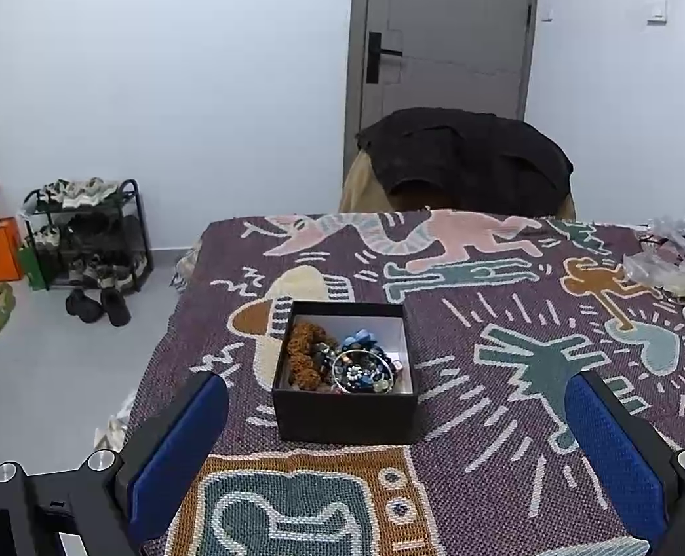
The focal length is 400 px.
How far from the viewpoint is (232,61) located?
5.000ft

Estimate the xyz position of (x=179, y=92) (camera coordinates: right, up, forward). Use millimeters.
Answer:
(-752, 806, 1560)

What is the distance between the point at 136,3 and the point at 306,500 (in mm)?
1954

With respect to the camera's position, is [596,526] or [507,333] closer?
[596,526]

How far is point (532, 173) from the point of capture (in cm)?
76.7

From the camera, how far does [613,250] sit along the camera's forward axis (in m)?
0.588

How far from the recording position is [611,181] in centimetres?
116.7

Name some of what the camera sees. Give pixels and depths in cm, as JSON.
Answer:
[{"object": "box", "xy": [344, 377], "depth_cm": 32.3}]

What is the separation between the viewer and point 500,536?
220 mm

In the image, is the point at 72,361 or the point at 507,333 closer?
the point at 507,333

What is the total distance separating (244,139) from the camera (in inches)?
67.30

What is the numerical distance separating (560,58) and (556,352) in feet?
5.102

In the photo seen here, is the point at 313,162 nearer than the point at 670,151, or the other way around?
the point at 670,151

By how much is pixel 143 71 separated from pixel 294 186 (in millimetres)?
920

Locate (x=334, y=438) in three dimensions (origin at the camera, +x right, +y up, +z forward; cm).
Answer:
(-0.8, -12.3, 29.3)

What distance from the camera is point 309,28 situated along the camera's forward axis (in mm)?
1484

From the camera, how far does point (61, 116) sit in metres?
1.514

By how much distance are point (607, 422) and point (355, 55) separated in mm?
1772
